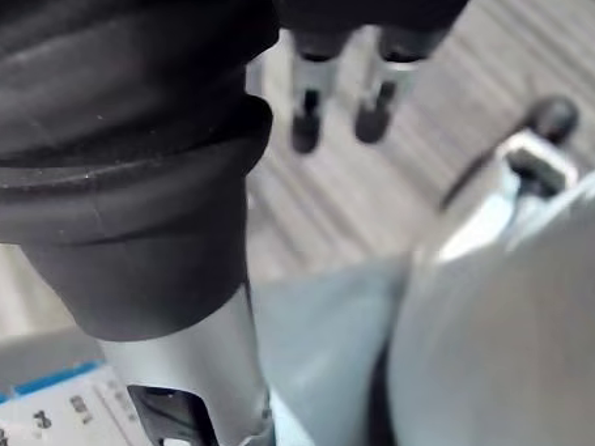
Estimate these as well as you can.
The depth of the spot at (137, 22) is 42 millimeters.
The camera sees the spot at (230, 327) at a depth of 67 millimeters.
The vector from the spot at (545, 120) to the spot at (230, 327) has a length of 571 millimeters.
Seen from the camera, of the spot at (317, 174) and the spot at (191, 127) the further one is the spot at (317, 174).
